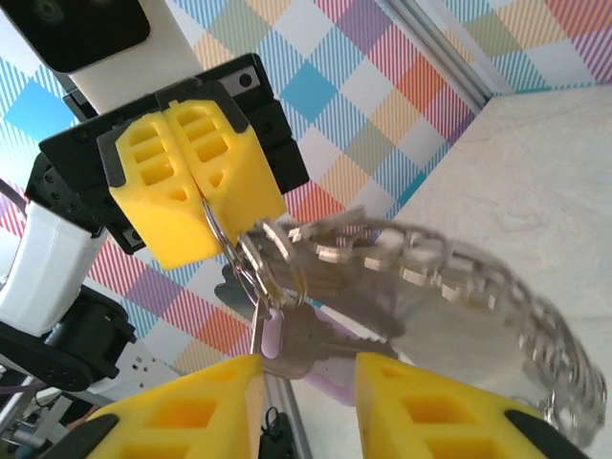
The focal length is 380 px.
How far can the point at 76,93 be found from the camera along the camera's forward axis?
0.746 ft

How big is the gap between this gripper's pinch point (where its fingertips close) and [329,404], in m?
0.570

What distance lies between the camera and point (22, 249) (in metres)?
0.314

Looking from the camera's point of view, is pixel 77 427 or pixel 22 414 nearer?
pixel 77 427

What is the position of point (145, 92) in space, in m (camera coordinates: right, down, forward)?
(-0.067, -0.060, 0.161)

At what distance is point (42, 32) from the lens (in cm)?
12.9

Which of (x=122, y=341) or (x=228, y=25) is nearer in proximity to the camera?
(x=122, y=341)

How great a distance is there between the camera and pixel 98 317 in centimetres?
41.9

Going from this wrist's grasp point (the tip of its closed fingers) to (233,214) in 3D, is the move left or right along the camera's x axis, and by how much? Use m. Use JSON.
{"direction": "left", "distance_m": 0.022}

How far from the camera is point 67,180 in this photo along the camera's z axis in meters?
0.157

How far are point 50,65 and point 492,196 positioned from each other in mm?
607

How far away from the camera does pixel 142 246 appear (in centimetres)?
19.1

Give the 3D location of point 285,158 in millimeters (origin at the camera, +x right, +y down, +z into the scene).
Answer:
(-8, -36, 188)

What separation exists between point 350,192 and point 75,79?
71.0cm

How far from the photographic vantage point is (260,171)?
0.126m

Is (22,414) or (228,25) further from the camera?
(22,414)

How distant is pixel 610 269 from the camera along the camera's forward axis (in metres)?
0.390

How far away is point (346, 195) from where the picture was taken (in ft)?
2.717

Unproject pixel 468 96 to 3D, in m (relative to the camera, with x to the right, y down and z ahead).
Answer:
(0.367, -0.297, 0.822)

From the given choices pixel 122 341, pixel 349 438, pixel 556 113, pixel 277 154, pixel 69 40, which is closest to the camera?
pixel 69 40

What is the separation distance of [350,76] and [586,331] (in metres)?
0.599

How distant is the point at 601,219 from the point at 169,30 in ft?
1.618

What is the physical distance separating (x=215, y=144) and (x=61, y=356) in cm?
37.5

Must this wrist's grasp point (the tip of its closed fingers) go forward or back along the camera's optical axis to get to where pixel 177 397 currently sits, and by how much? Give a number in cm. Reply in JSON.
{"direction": "back", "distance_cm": 2.2}

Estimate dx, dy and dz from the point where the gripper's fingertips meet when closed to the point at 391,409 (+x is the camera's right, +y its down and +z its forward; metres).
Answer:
(0.014, -0.004, -0.029)

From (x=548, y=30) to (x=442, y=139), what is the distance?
0.301 m

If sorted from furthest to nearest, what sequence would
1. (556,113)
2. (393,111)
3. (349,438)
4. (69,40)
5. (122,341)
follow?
(393,111), (556,113), (349,438), (122,341), (69,40)
